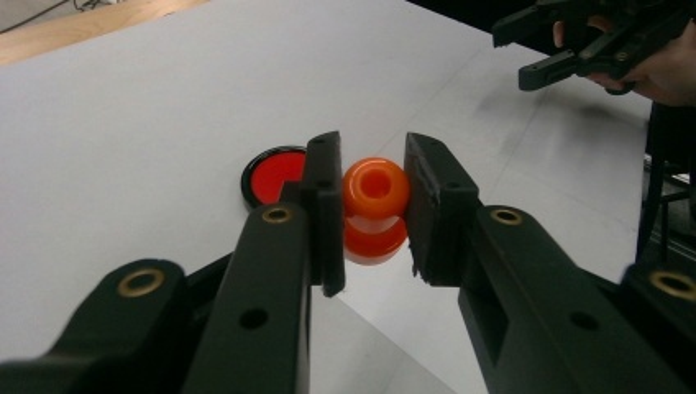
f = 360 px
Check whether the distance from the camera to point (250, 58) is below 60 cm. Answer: Yes
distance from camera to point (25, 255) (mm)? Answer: 194 mm
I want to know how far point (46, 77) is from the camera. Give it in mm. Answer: 291 mm
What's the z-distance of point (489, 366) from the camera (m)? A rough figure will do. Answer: 0.07 m
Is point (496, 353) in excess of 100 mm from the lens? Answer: No
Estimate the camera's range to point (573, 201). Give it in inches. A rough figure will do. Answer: 11 in
